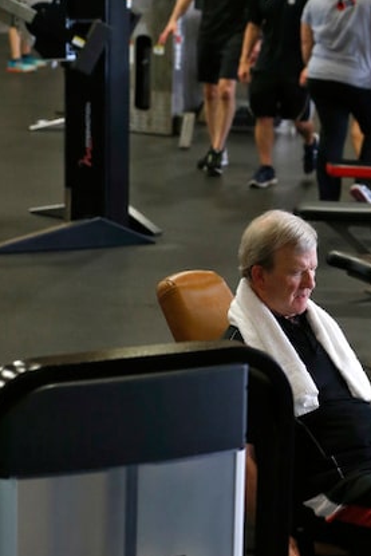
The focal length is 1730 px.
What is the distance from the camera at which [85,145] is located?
8203mm

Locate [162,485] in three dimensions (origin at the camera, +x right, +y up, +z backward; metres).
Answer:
(-0.03, -0.26, -2.17)

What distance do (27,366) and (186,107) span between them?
10071 mm

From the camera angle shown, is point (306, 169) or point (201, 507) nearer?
point (201, 507)

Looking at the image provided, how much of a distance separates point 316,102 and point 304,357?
495 cm

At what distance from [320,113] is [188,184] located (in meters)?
1.67

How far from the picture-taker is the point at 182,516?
219cm

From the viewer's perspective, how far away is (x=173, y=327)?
3.90 meters

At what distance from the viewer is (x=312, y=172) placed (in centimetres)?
1026

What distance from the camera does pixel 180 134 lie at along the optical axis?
11.8 meters

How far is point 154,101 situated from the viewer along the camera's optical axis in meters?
11.9

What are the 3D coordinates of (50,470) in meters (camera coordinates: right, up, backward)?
(-0.16, -0.23, -2.08)

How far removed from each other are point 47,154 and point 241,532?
346 inches

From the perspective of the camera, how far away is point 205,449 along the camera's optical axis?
219 cm

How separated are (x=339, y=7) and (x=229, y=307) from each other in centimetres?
472

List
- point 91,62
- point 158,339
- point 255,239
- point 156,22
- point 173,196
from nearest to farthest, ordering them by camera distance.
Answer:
1. point 255,239
2. point 158,339
3. point 91,62
4. point 173,196
5. point 156,22

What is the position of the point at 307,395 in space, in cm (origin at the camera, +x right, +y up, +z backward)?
(25, -24, -357)

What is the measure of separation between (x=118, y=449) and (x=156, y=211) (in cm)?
706

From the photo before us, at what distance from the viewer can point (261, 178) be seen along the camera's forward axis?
983 cm

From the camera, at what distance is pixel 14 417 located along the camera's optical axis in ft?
6.73

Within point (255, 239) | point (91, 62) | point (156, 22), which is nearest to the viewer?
point (255, 239)

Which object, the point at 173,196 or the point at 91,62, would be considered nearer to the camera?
the point at 91,62

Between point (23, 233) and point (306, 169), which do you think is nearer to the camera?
point (23, 233)
